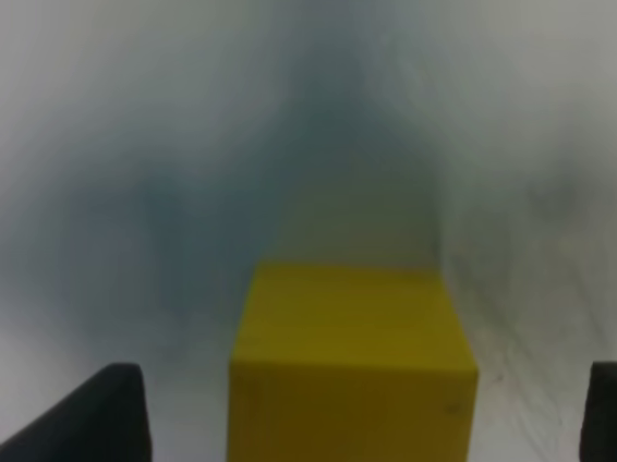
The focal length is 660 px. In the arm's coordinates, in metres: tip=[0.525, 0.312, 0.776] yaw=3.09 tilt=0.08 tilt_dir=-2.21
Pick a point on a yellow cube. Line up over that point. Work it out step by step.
Yellow cube: pixel (354, 369)
Spot straight below the gripper: (373, 385)
Offset right in the image: about -0.004 m
Offset up in the image: about 0.012 m
Image right, in the arm's axes = (cos(yaw), sin(yaw)) = (cos(3.09), sin(3.09)) = (-0.999, 0.052)
Image up, in the arm's axes = (-sin(yaw), cos(yaw)) = (-0.052, -0.999)
Move = offset right * image right + offset up * image up = -0.004 * (-0.999, 0.052) + 0.012 * (-0.052, -0.999) = (0.003, -0.012) m
Goal = tip + move = (0.525, 0.312) + (0.003, -0.012) = (0.528, 0.300) m
Distance to move = sqrt(0.003^2 + (-0.012)^2) = 0.012 m
Lined up already (within 0.02 m)? 0.012 < 0.02, so yes
